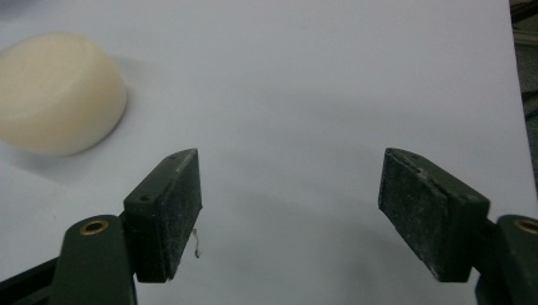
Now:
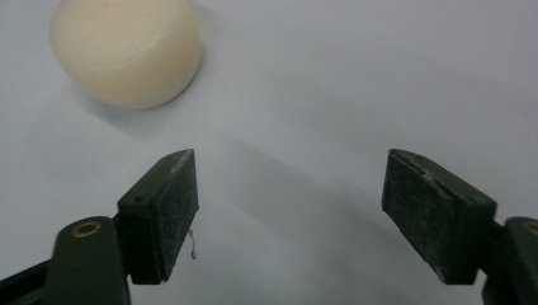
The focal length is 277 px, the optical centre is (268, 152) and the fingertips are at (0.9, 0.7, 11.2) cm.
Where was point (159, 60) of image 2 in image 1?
[75, 102]
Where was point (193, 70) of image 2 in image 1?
[118, 112]
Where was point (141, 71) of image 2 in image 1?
[57, 115]
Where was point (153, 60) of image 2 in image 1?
[69, 103]
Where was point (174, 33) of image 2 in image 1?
[90, 78]
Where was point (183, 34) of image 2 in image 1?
[100, 79]
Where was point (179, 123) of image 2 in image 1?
[108, 163]
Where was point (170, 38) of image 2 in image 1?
[86, 82]
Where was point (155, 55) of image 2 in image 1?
[71, 98]
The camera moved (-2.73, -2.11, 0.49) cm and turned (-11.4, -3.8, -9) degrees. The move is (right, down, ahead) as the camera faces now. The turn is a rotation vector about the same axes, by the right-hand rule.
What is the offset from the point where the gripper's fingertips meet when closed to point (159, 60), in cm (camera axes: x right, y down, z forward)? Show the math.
Same point in image 1: (75, 102)
Lens distortion: small
With the camera's turn undone = (75, 102) rotated by (11.4, 3.8, 9) degrees = (104, 16)
Disparity in x = 104 − 159 = -55 px
Pixels from centre = 104 − 268 = -164 px
Depth = (focal length × move right − pixels from centre × move ahead) / disparity = (277 × (-2.73) − (-164) × 0.49) / (-55) = (-756.21 − (-80.36)) / (-55) = -675.85 / (-55) = 12.3 cm
Right of the camera = (x − centre x) × depth / focal length = (159 − 268) × 12.3 / 277 = -4.8 cm
Down from the camera = (y − centre y) × depth / focal length = (60 − 152) × 12.3 / 277 = -4.1 cm
From the fingertips = (right, down, depth) − fingertips = (-4.8, -4.1, 12.3) − (0.9, 0.7, 11.2) = (-5.7, -4.8, 1.1) cm
Would the fingertips close on that exact spot? no
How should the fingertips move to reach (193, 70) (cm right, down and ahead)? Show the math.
Same point in image 1: (118, 112)
Lens distortion: small
With the camera's turn undone = (118, 112) rotated by (11.4, 3.8, 9) degrees = (146, 33)
Disparity in x = 146 − 193 = -47 px
Pixels from centre = 146 − 268 = -122 px
Depth = (focal length × move right − pixels from centre × move ahead) / disparity = (277 × (-2.73) − (-122) × 0.49) / (-47) = (-756.21 − (-59.78)) / (-47) = -696.43 / (-47) = 14.8 cm
Right of the camera = (x − centre x) × depth / focal length = (193 − 268) × 14.8 / 277 = -4.0 cm
Down from the camera = (y − centre y) × depth / focal length = (70 − 152) × 14.8 / 277 = -4.4 cm
From the fingertips = (right, down, depth) − fingertips = (-4.0, -4.4, 14.8) − (0.9, 0.7, 11.2) = (-4.9, -5.1, 3.6) cm
Would the fingertips close on that exact spot? no
